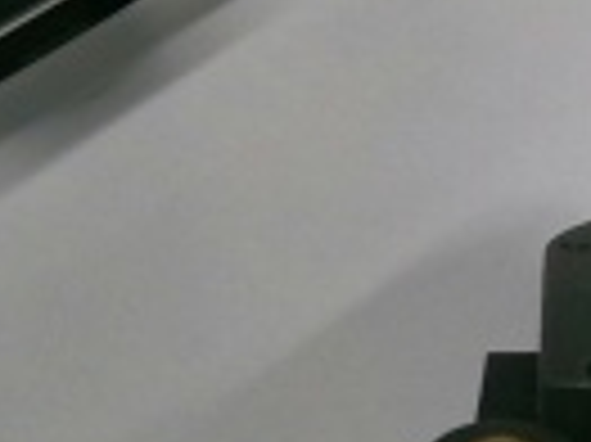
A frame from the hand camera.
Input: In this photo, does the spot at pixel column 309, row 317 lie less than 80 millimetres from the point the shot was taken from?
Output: No
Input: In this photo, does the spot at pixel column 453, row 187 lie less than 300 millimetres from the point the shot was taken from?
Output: Yes
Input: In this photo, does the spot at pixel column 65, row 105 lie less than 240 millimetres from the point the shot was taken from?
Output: Yes
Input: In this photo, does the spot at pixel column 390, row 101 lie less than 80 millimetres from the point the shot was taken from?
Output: No
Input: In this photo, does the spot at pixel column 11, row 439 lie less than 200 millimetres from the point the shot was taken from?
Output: Yes
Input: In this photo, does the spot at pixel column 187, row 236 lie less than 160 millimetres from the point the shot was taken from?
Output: Yes
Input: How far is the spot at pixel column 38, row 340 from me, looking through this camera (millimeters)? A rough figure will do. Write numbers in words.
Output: One hundred seventeen millimetres
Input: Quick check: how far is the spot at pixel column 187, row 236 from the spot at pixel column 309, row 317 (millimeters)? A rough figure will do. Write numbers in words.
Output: Seventeen millimetres
